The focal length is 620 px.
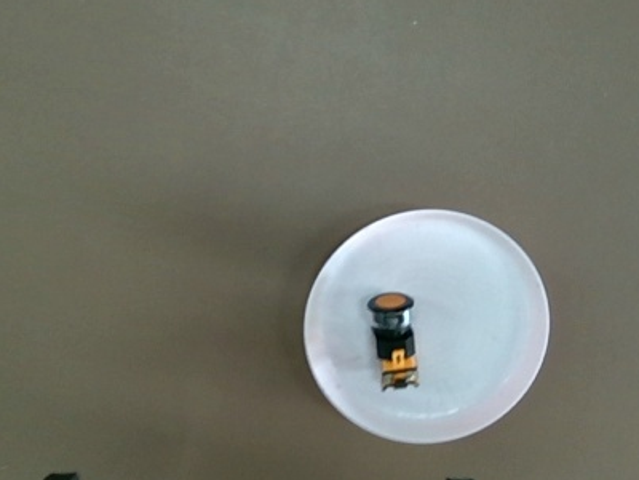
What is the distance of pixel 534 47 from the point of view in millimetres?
453

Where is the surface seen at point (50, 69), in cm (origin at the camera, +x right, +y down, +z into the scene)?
(-20.1, -12.7, 46.2)

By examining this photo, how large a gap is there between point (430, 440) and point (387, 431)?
3.6cm

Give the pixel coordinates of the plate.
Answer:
[483,293]

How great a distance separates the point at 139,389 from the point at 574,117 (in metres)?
0.402

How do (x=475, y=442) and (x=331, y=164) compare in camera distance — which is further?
(x=475, y=442)

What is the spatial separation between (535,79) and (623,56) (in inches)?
2.52

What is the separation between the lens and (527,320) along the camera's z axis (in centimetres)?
47.8

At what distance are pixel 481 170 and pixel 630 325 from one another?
0.173m

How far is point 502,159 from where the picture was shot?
1.535ft

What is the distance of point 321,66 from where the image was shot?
1.505 feet

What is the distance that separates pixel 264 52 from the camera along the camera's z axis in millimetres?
458

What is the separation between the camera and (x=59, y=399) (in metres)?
0.509

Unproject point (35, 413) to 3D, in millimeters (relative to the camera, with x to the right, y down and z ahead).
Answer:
(-241, 147, 512)

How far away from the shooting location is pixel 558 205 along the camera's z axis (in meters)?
0.473

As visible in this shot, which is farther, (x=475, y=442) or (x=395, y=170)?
(x=475, y=442)

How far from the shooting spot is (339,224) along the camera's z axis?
1.571ft
